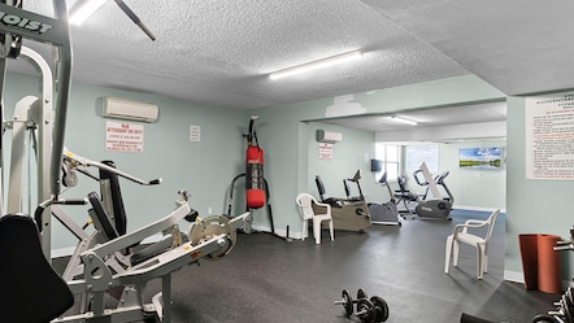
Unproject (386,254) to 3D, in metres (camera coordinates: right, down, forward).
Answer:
(1.39, 1.34, 4.90)

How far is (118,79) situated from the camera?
13.5 ft

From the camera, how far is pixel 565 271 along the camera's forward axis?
144 inches

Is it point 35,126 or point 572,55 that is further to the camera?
point 572,55

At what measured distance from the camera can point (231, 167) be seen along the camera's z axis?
20.4 ft

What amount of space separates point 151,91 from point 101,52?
1727 millimetres

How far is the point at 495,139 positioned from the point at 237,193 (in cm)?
753

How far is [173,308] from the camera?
2741 mm

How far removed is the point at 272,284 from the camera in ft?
11.2

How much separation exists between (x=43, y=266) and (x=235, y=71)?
10.4 ft

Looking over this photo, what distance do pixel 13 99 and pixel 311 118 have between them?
4.21 meters

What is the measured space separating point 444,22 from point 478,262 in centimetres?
299

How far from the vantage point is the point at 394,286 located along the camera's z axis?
3578mm

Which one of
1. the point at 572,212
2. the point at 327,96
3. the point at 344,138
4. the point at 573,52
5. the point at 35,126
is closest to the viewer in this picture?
the point at 35,126

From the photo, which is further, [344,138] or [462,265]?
[344,138]

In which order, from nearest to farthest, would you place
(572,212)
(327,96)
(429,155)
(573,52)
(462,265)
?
1. (573,52)
2. (572,212)
3. (462,265)
4. (327,96)
5. (429,155)

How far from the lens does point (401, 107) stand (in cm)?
466

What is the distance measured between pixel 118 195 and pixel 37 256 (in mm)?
1650

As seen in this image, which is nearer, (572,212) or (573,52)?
(573,52)

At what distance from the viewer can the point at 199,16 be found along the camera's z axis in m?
2.44

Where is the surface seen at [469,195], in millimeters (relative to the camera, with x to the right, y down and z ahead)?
(5428, 1026, 10627)

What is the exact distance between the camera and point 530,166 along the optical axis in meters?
3.85

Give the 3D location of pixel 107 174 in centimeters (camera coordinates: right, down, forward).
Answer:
(-152, 11, 261)
